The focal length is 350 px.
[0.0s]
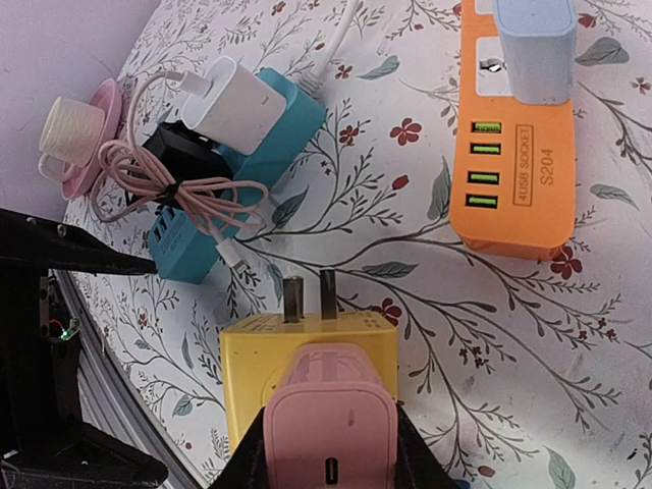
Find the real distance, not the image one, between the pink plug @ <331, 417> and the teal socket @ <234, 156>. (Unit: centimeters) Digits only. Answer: 17.0
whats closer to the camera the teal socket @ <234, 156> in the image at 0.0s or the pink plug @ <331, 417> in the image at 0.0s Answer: pink plug
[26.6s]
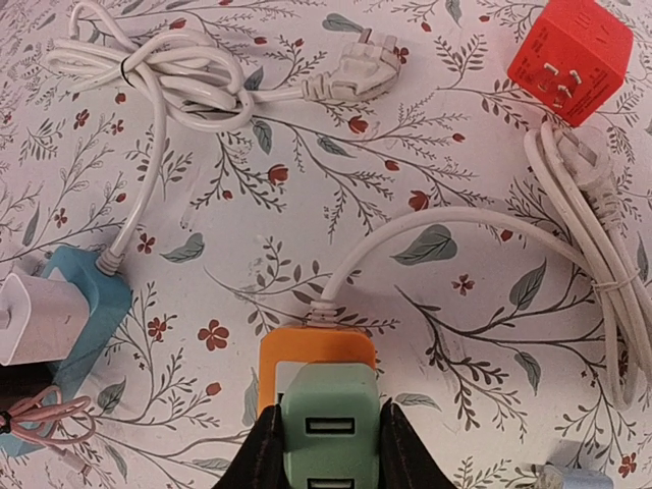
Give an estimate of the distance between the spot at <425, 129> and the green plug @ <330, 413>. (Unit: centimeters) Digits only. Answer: 16.0
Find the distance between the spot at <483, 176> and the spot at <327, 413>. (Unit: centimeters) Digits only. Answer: 15.3
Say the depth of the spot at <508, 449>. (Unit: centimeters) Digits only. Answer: 14.8
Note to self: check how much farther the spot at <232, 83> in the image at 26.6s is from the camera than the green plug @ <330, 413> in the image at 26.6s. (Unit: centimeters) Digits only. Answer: 9.1
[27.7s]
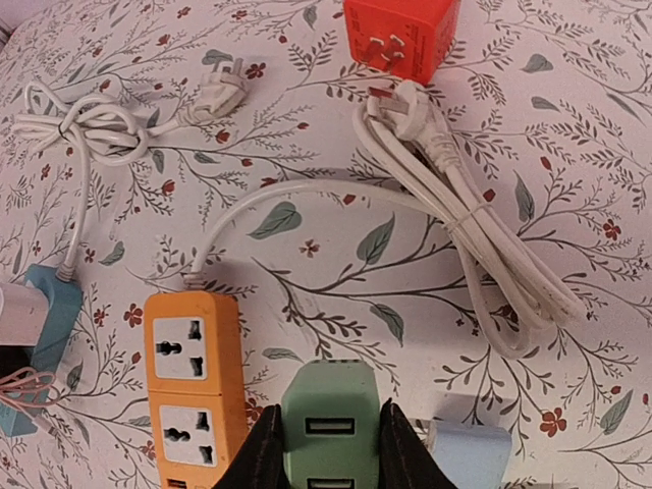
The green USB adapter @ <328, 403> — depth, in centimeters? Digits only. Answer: 8.0
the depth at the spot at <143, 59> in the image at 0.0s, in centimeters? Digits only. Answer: 42.9
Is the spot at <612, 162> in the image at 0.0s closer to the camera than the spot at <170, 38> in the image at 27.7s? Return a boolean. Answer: true
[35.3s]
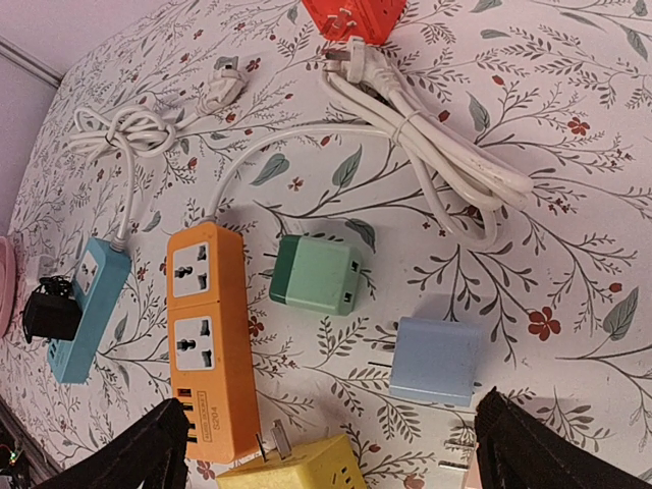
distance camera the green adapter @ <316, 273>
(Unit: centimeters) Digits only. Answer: 18.9
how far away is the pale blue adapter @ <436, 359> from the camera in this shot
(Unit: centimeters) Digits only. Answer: 15.4
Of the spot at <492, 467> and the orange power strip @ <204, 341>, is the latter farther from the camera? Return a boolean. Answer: true
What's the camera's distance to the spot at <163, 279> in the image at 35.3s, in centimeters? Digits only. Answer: 27.0
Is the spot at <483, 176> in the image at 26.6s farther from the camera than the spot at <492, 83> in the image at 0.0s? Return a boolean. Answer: true
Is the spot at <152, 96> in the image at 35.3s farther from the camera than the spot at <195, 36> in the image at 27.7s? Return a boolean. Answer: true
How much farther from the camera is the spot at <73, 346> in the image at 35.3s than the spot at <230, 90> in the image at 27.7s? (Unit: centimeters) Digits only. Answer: 5.1
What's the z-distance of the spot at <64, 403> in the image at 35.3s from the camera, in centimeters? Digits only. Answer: 29.8
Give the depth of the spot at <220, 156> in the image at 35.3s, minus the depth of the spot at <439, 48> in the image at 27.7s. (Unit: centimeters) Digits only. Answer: 8.6
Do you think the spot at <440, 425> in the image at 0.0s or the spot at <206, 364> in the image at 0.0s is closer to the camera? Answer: spot at <440, 425> in the image at 0.0s
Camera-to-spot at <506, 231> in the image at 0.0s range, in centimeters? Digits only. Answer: 11.4
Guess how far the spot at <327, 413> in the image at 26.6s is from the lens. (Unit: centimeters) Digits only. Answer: 8.1
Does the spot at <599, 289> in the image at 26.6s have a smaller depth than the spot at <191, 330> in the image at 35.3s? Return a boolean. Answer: true
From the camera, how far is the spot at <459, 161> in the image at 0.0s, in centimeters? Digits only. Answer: 12.8
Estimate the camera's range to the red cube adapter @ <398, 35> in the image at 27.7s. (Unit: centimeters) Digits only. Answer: 18.1
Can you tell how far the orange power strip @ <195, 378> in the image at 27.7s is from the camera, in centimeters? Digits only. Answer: 16.4
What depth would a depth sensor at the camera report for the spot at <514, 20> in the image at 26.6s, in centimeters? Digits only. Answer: 20.0
